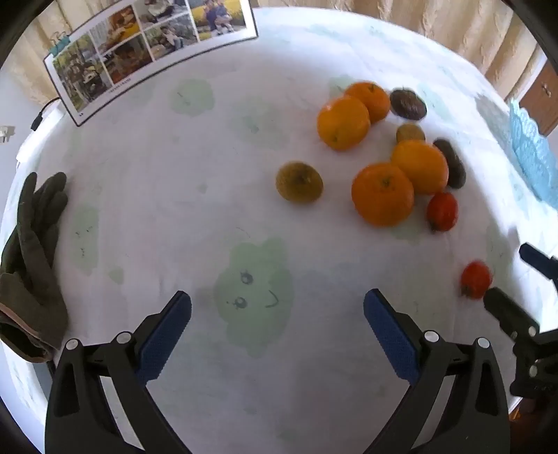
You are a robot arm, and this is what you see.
What is the depth value of the surface at (319, 221)? 12.7 centimetres
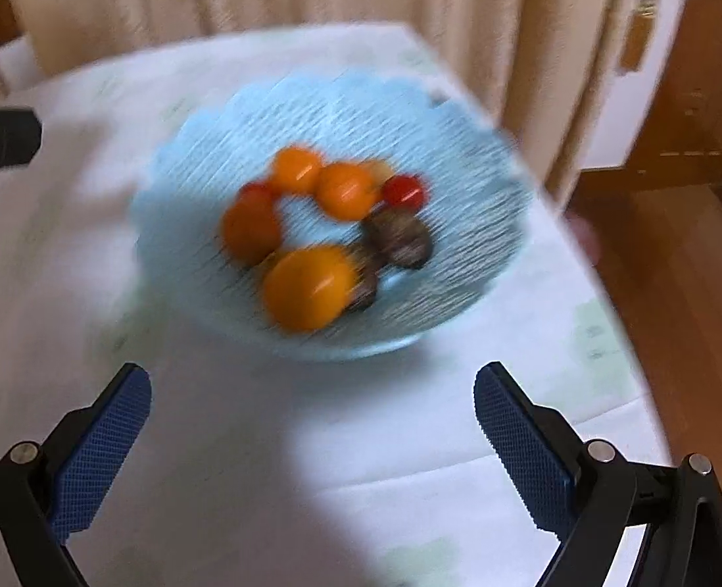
What is the depth value of the light blue lattice fruit basket located at (471, 139)? 23.6 centimetres
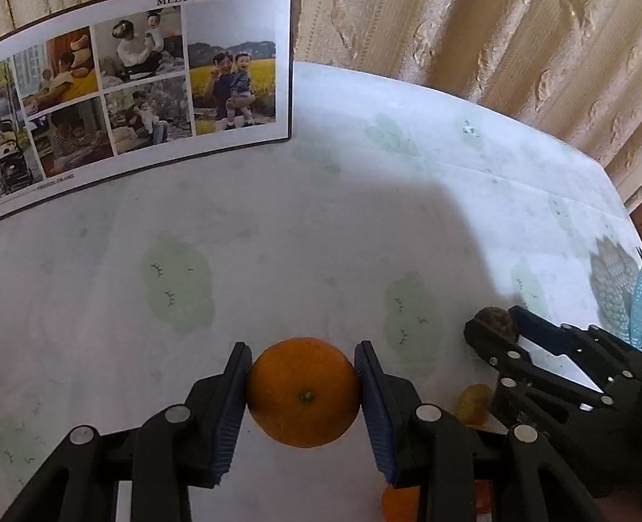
What is the depth value of the family photo collage located at (118, 94)? 18.2 centimetres
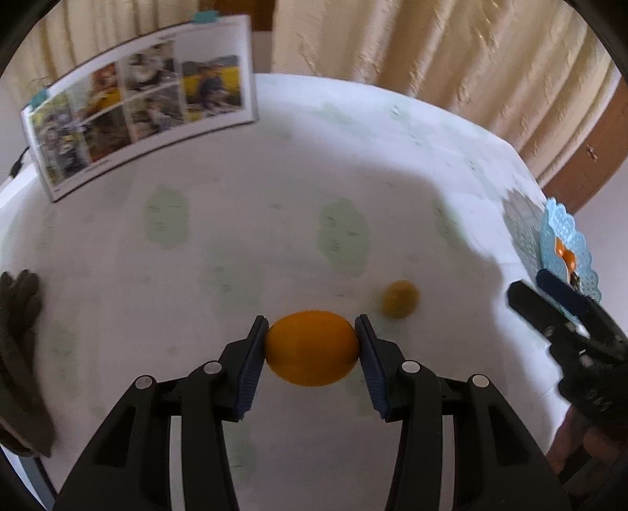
What is the depth value of the photo board located at (137, 102)? 16.4 centimetres
